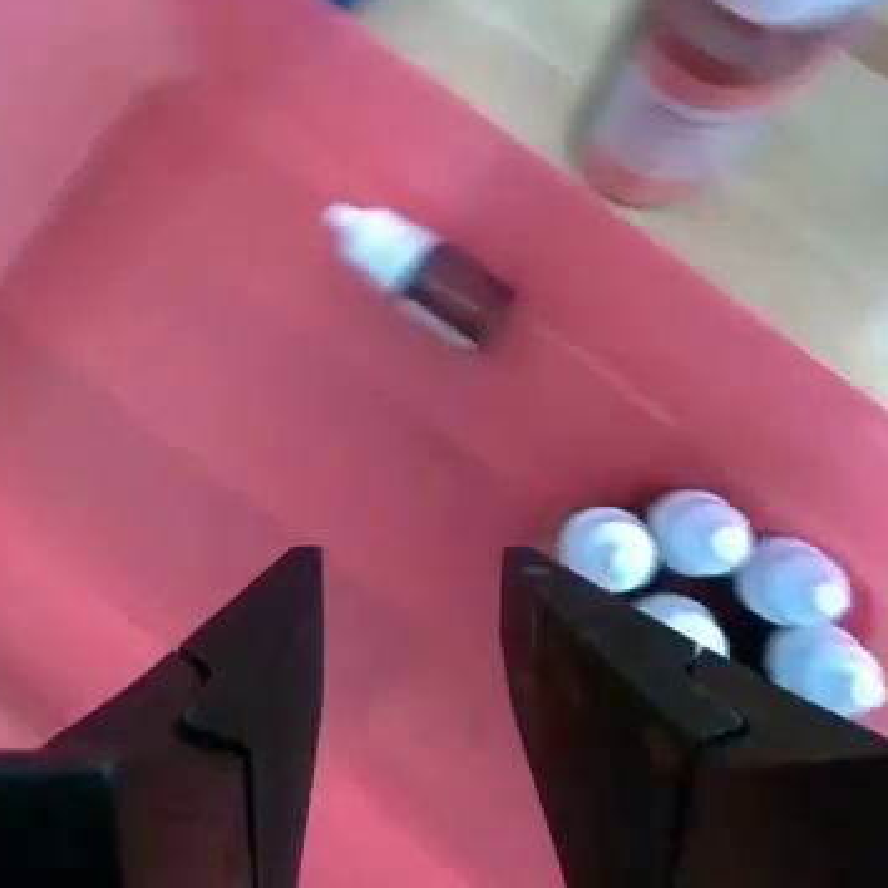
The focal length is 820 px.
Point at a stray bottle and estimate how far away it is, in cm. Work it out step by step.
Position in the image: (455, 297)
Endpoints: (331, 206), (498, 327)
Apparent size = sqrt((498 - 331)**2 + (327 - 206)**2) = 206 px
Physical size ~ 5.0 cm
Depth = focal length * physical size / apparent size = 820 * 5.0 / 206 = 19.9 cm
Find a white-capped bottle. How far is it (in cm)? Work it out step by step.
Position in the image: (605, 540)
Endpoints: (565, 525), (655, 570)
Apparent size = sqrt((655 - 565)**2 + (570 - 525)**2) = 101 px
Physical size ~ 2.0 cm
Depth = focal length * physical size / apparent size = 820 * 2.0 / 101 = 16.2 cm
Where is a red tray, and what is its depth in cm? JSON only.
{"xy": [36, 385], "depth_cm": 21.7}
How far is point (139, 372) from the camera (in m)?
0.215
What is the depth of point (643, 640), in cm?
7.6
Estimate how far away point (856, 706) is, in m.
0.157
